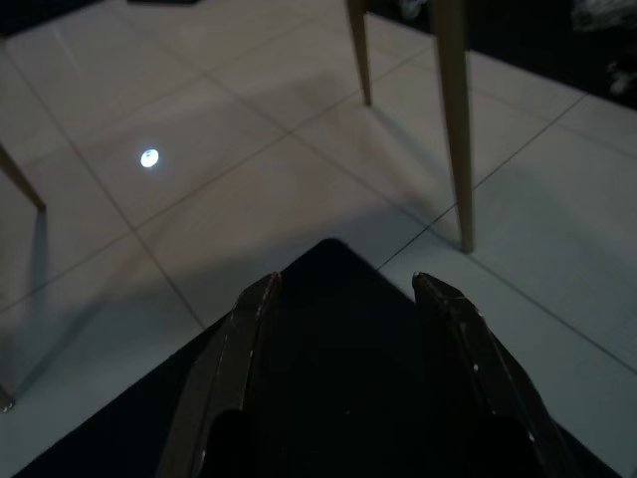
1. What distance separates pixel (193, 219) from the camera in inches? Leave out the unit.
35.8
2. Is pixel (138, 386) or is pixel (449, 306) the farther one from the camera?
pixel (138, 386)
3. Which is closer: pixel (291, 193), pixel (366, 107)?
pixel (291, 193)
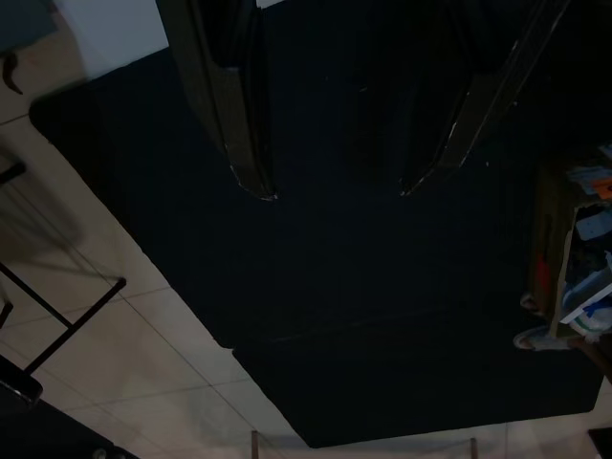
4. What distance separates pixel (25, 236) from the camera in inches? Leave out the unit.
36.5
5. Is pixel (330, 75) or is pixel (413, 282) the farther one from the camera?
pixel (413, 282)
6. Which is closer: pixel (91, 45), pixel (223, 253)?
pixel (91, 45)
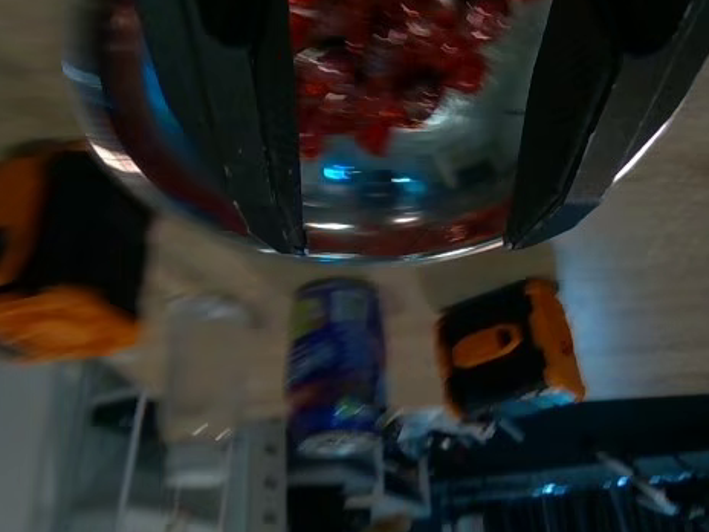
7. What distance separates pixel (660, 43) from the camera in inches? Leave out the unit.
2.6
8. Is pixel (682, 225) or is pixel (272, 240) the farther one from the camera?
pixel (682, 225)
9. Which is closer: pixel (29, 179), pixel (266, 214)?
pixel (266, 214)
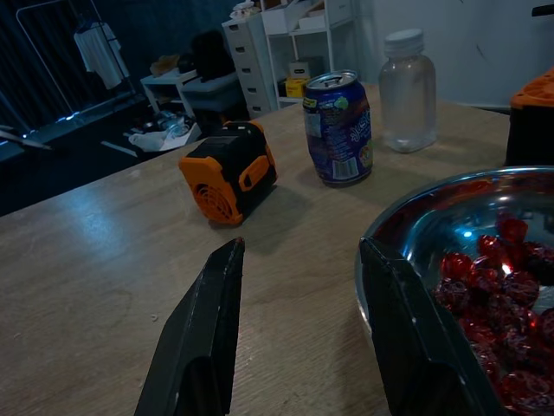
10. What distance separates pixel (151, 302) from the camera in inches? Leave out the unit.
10.5
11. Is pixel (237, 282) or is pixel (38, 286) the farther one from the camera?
pixel (38, 286)
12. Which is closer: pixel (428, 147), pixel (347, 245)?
pixel (347, 245)
